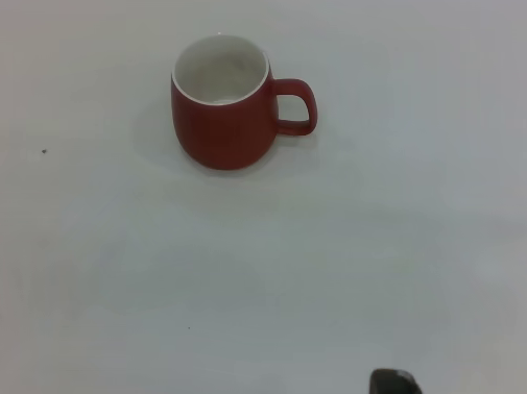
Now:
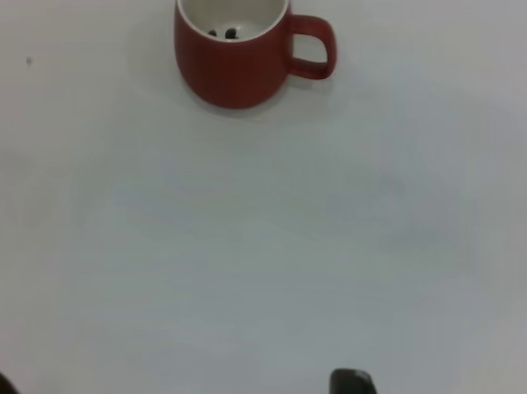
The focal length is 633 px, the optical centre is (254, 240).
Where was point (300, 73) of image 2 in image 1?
[286, 132]
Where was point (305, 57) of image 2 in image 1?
[289, 118]
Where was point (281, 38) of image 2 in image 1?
[266, 99]
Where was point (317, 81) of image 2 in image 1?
[303, 138]
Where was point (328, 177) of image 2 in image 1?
[323, 219]
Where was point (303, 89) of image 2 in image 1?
[291, 146]
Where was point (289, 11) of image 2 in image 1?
[270, 77]
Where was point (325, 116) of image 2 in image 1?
[313, 167]
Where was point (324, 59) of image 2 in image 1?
[306, 117]
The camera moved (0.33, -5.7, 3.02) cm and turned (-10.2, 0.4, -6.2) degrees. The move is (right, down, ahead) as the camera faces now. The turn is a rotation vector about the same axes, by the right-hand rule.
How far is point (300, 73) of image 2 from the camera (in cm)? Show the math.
Match in image 1: (286, 132)
Lens distortion: small
With the camera's turn undone = (286, 132) rotated by (10.2, -0.4, 6.2) degrees = (301, 16)
Disparity in y = 16 - 73 = -57 px
Pixels from centre = 16 - 240 = -224 px
Depth = (focal length * move down - pixels from centre * move ahead) / disparity = (633 * (-5.7) - (-224) * 3.02) / (-57) = (-3608.1 - (-676.48)) / (-57) = -2931.62 / (-57) = 51.4 cm
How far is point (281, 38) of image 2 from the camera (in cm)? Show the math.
Match in image 1: (266, 99)
Lens distortion: small
With the camera's turn undone = (266, 99) rotated by (10.2, -0.4, 6.2) degrees = (285, -23)
Disparity in y = -23 - 38 = -61 px
Pixels from centre = -23 - 240 = -263 px
Depth = (focal length * move down - pixels from centre * move ahead) / disparity = (633 * (-5.7) - (-263) * 3.02) / (-61) = (-3608.1 - (-794.26)) / (-61) = -2813.84 / (-61) = 46.1 cm
